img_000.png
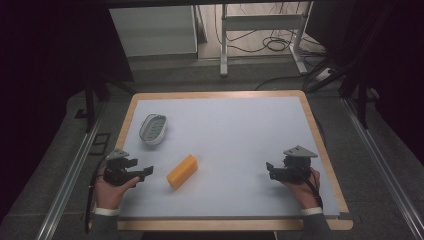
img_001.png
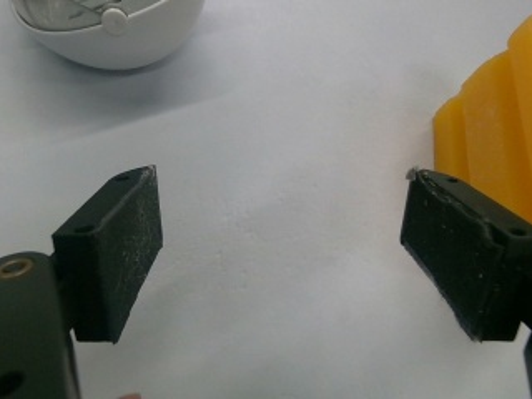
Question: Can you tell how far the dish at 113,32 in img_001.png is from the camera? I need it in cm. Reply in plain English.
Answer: From where the picture was taken, the dish at 113,32 in img_001.png is about 14.1 cm away.

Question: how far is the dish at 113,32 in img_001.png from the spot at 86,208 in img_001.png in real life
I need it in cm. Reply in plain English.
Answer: The actual distance between the spot at 86,208 in img_001.png and the dish at 113,32 in img_001.png is close to 9.3 cm.

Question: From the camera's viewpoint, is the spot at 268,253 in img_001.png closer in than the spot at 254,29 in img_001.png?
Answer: Yes

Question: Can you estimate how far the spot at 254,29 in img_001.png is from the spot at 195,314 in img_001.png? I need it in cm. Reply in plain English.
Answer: The distance from the spot at 195,314 in img_001.png to the spot at 254,29 in img_001.png is 17.3 cm.

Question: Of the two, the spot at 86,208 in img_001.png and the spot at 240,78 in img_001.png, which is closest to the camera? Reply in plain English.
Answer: Measured from the camera, the closer of the spot at 86,208 in img_001.png and the spot at 240,78 in img_001.png is the spot at 86,208 in img_001.png.

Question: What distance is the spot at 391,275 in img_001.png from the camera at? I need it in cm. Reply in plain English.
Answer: The depth at the spot at 391,275 in img_001.png is 16.2 cm.

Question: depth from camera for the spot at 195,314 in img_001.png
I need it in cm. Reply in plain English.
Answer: Looking through the camera, the spot at 195,314 in img_001.png is about 13.6 cm away.

